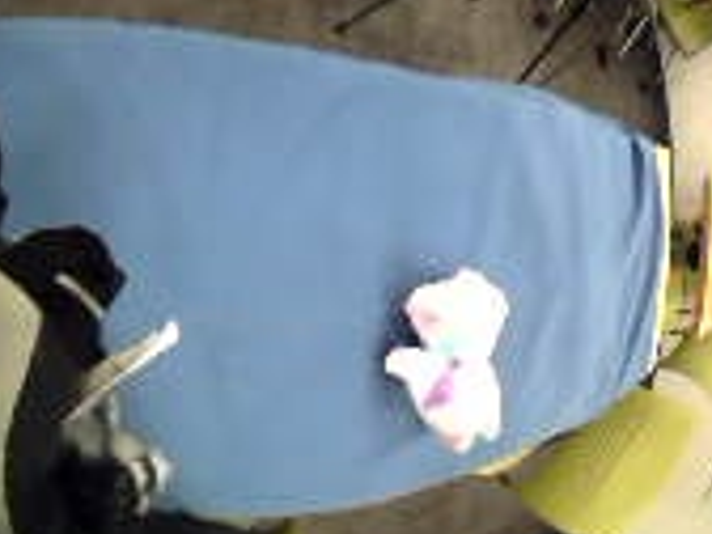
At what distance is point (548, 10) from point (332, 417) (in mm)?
1702

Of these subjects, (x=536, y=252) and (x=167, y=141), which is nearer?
(x=167, y=141)

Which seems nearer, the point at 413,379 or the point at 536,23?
the point at 413,379

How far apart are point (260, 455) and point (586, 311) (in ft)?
1.387

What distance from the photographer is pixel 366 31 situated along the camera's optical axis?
2.905 ft

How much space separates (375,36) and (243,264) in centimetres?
101.4

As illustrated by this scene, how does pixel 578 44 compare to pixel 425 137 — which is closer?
pixel 425 137

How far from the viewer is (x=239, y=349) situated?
0.263 m

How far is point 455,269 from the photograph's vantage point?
0.302 m

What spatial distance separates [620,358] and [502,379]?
273 mm

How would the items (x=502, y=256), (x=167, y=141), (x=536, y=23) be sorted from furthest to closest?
(x=536, y=23), (x=502, y=256), (x=167, y=141)

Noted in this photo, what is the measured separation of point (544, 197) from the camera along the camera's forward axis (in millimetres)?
318

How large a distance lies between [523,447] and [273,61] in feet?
1.765

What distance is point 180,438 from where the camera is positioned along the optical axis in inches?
10.36

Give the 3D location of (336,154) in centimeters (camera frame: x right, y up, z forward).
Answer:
(-1.7, 9.2, 25.4)

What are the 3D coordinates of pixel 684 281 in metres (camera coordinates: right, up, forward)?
(1.247, -0.133, 0.852)

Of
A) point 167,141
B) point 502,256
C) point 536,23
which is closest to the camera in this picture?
point 167,141

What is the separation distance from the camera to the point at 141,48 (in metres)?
0.197

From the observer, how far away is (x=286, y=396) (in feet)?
0.922

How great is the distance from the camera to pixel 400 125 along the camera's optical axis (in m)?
0.262

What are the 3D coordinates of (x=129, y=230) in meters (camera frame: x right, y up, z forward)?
(-0.180, 0.020, 0.225)

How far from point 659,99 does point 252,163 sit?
2535 mm

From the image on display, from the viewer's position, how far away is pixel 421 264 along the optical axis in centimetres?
29.1
